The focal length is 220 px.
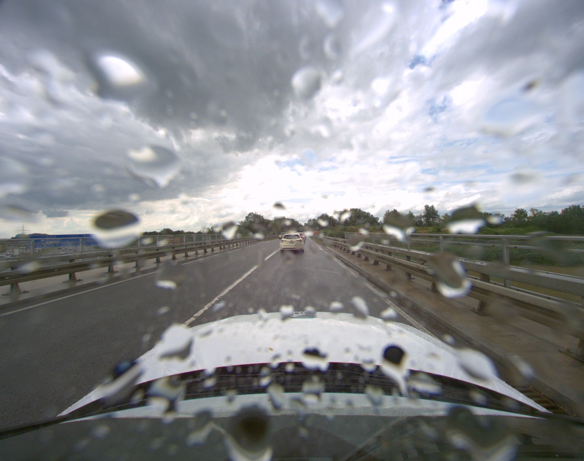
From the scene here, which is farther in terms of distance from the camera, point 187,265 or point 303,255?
point 303,255

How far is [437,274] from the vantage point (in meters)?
4.58

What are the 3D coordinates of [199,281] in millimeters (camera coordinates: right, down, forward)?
(-3006, 1609, 6823)

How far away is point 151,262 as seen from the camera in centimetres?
1084

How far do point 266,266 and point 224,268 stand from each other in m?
1.73

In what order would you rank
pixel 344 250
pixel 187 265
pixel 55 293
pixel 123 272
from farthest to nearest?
pixel 344 250 → pixel 187 265 → pixel 123 272 → pixel 55 293

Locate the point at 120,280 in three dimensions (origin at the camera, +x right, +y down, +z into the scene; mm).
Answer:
(-5712, 1649, 7106)

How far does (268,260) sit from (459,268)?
877 centimetres

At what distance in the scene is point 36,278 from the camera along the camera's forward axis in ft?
18.3

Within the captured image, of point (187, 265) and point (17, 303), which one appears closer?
point (17, 303)

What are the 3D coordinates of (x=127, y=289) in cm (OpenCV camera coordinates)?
(-443, 158, 576)

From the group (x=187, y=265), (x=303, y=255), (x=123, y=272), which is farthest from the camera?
(x=303, y=255)

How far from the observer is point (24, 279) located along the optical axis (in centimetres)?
532

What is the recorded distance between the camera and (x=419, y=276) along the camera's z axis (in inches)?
202

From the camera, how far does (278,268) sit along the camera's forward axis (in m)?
8.99

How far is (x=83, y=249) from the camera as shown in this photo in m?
10.3

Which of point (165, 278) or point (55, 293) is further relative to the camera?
point (165, 278)

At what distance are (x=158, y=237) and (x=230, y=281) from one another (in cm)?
1187

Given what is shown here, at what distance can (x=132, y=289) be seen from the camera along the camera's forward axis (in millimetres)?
5792

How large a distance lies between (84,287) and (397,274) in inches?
365

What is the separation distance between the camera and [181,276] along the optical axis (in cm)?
766

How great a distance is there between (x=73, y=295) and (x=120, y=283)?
137 centimetres

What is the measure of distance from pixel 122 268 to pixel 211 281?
5.07m
